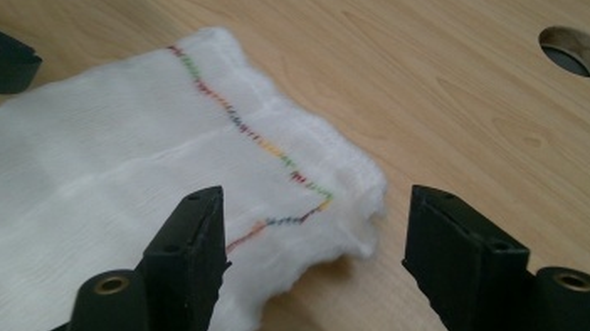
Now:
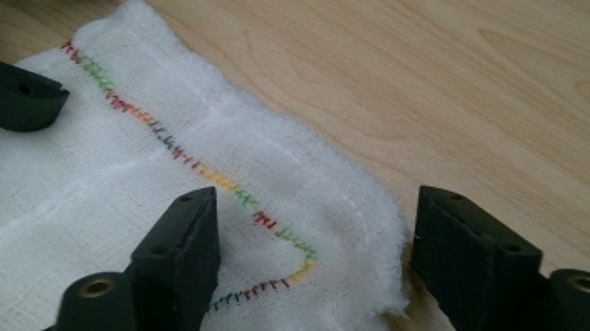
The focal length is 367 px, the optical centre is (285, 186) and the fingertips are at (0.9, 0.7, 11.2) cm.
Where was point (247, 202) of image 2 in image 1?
[289, 165]
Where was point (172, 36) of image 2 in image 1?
[244, 54]
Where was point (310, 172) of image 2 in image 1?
[329, 150]
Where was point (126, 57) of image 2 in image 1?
[212, 61]
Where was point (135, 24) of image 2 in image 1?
[220, 42]
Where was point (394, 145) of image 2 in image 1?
[378, 142]
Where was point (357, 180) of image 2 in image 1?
[357, 157]
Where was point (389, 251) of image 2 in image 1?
[375, 195]
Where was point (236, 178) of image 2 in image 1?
[282, 149]
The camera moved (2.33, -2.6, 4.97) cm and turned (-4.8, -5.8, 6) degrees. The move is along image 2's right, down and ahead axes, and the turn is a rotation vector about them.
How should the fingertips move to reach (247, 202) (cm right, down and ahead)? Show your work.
Match in image 1: (289, 165)
Lens distortion: small
Without the rotation = (289, 165) rotated by (4.8, 5.8, -6) degrees = (323, 131)
Parallax in x = 323 - 247 = 76 px
Pixels from centre = 323 - 285 = 38 px
Depth = (focal length * move right - pixels from centre * move ahead) / parallax = (367 * 2.33 - 38 * 4.97) / 76 = (855.11 - 188.86) / 76 = 666.25 / 76 = 8.8 cm
Right of the camera = (x - centre x) * depth / focal length = (247 - 285) * 8.8 / 367 = -0.9 cm
Down from the camera = (y - centre y) * depth / focal length = (202 - 186) * 8.8 / 367 = 0.4 cm
Offset = (right, down, depth) - fingertips = (-0.9, 0.4, 8.8) - (0.9, 0.7, 11.2) = (-1.8, -0.3, -2.4) cm
Would closing now pinch that exact spot? yes
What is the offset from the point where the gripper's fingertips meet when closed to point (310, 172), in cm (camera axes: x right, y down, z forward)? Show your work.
Match in image 1: (329, 150)
Lens distortion: small
Without the rotation = (329, 150) rotated by (4.8, 5.8, -6) degrees = (362, 111)
Parallax in y = 111 - 172 = -61 px
Pixels from centre = 111 - 186 = -75 px
Depth = (focal length * move down - pixels from centre * move ahead) / parallax = (367 * (-2.6) - (-75) * 4.97) / (-61) = (-954.2 - (-372.75)) / (-61) = -581.45 / (-61) = 9.5 cm
Right of the camera = (x - centre x) * depth / focal length = (310 - 285) * 9.5 / 367 = 0.6 cm
Down from the camera = (y - centre y) * depth / focal length = (172 - 186) * 9.5 / 367 = -0.4 cm
Offset = (right, down, depth) - fingertips = (0.6, -0.4, 9.5) - (0.9, 0.7, 11.2) = (-0.3, -1.1, -1.7) cm
Would closing now pinch that exact spot? maybe
